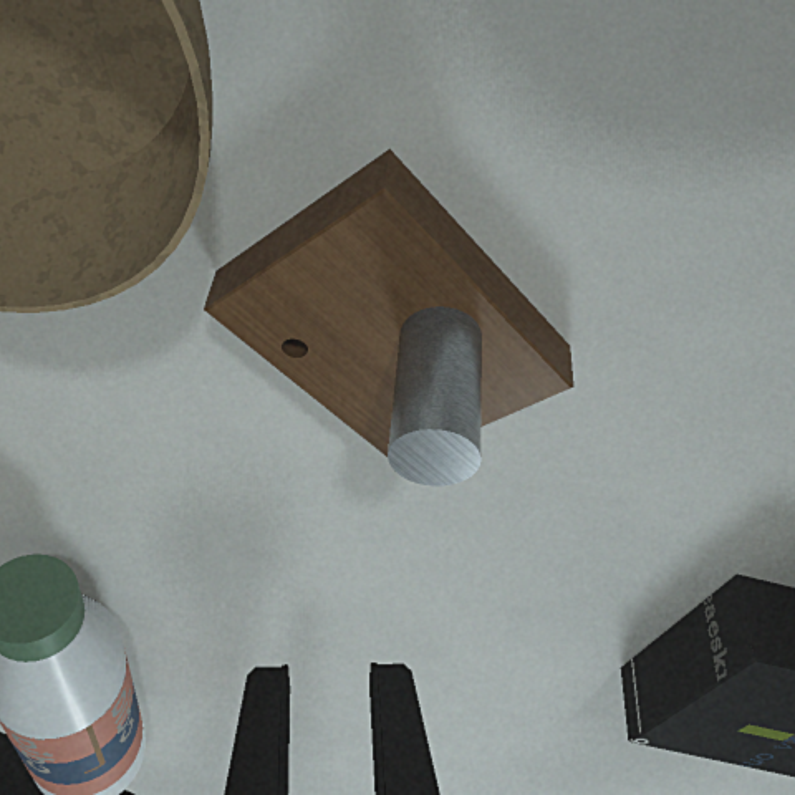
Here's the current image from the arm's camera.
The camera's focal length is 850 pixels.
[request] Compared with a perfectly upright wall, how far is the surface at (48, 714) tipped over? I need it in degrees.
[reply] 63 degrees.
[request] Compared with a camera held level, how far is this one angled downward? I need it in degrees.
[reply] 41 degrees.
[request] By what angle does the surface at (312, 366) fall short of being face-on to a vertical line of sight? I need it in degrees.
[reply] 0 degrees.
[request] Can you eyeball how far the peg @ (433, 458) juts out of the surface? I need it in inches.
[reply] 1.2 inches.
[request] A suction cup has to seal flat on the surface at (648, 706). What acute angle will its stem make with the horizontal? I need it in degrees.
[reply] 0 degrees.
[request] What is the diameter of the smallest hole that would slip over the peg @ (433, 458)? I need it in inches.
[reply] 0.7 inches.
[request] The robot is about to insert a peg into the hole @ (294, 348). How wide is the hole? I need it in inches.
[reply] 0.2 inches.
